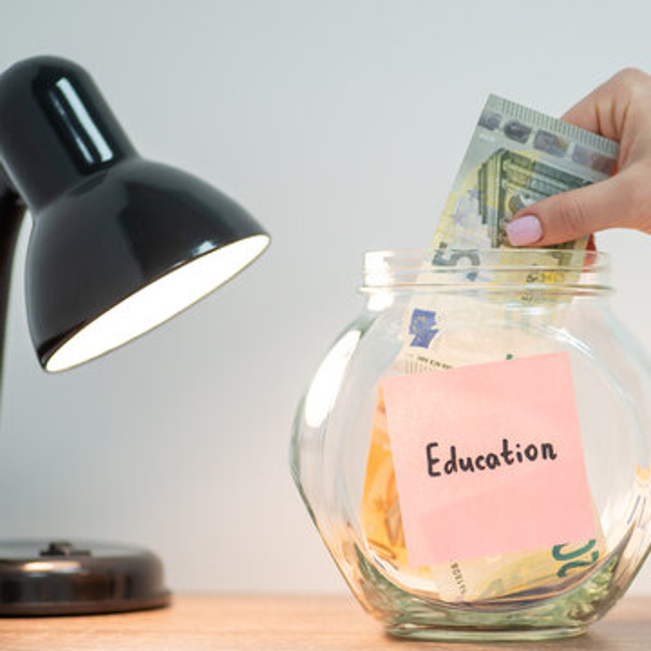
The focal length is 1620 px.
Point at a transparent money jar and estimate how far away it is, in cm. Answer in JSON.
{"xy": [487, 463], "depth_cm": 62.5}
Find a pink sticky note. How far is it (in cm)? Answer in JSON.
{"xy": [485, 467], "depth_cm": 62.5}
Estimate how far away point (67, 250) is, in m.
0.615
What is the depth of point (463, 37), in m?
0.875
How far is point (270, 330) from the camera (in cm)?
86.7
